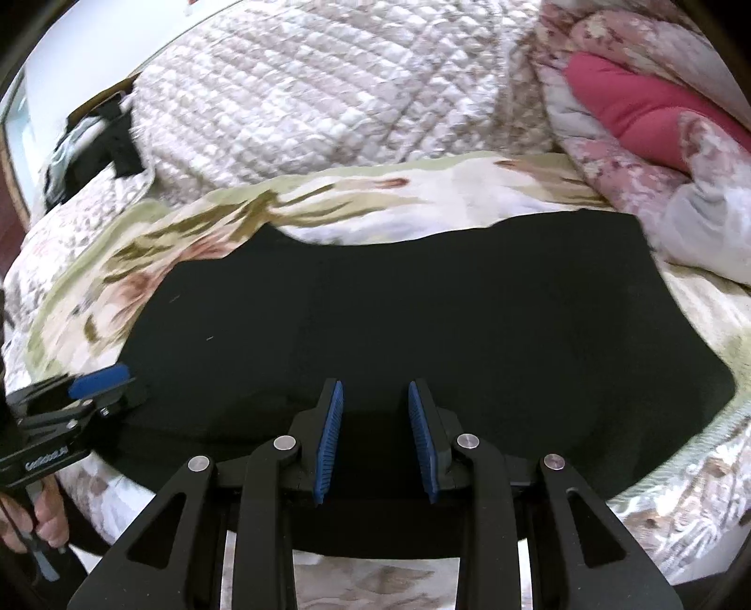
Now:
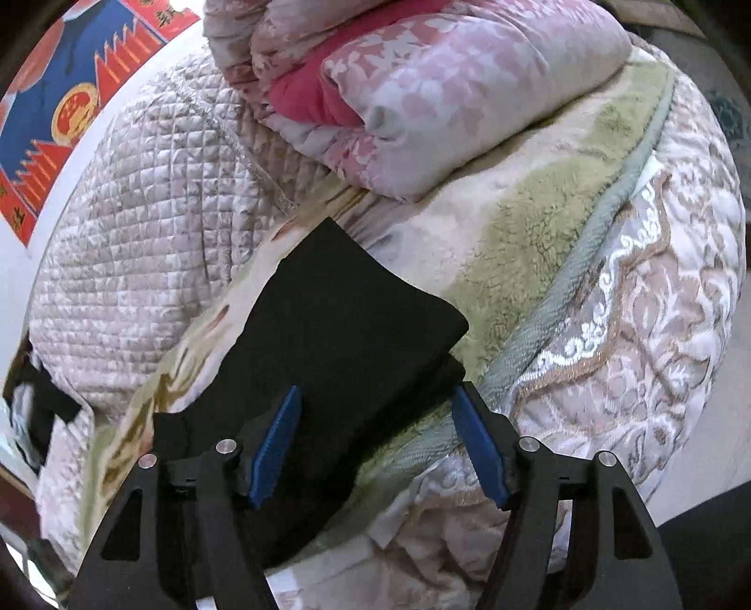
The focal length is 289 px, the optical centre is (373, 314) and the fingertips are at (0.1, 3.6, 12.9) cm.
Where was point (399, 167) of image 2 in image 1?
[687, 235]
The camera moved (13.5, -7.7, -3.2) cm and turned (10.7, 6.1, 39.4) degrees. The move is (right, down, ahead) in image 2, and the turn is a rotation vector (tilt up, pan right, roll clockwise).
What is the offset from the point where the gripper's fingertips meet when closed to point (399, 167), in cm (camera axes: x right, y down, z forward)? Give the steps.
Match in image 1: (687, 235)
Lens distortion: too large to triangulate
Depth ~ 20.4 cm
Right of the camera ~ 2.0 cm
Down from the camera ~ -11.4 cm
Offset = (right, down, depth) - fingertips = (2.0, -11.4, 20.4) - (0.1, 3.6, 12.9) = (1.9, -15.0, 7.5) cm
Between the fingers? no
